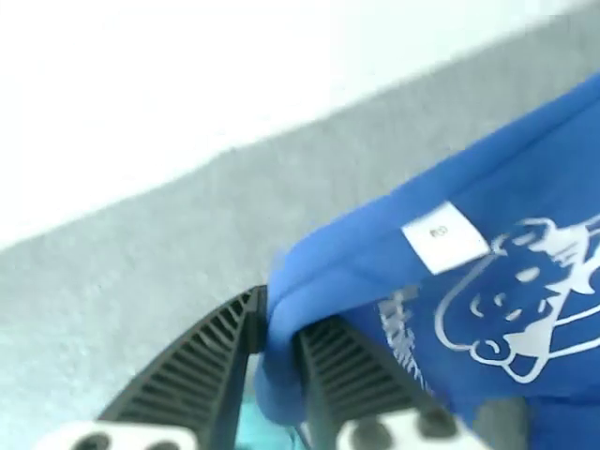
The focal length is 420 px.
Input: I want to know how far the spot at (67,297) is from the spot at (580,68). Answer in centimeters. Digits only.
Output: 58.4
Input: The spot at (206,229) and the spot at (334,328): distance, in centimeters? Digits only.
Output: 36.5
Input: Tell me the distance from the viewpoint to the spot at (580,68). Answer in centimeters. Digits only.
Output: 40.8
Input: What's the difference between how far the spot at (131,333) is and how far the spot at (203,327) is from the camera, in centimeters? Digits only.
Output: 32.3
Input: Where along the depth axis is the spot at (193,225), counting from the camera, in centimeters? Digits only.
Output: 46.9
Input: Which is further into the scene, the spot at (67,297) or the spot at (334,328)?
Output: spot at (67,297)
